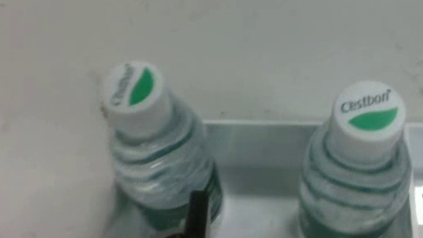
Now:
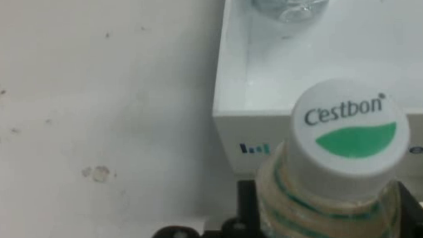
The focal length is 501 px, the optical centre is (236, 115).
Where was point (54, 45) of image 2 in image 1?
out of view
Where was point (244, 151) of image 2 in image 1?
out of view
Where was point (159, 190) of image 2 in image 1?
out of view
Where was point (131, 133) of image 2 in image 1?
out of view
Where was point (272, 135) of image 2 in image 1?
out of view
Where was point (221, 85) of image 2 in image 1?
out of view
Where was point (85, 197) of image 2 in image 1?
out of view
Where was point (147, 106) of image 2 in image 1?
out of view
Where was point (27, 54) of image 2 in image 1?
out of view
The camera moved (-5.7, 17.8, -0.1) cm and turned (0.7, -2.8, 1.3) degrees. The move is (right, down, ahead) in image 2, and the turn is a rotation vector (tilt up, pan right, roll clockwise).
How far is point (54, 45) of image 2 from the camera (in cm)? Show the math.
Same point in image 1: out of view, so can't triangulate
Depth ≈ 42.9 cm
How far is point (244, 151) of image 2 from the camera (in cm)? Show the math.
Same point in image 1: out of view, so can't triangulate
Depth ≈ 31.3 cm
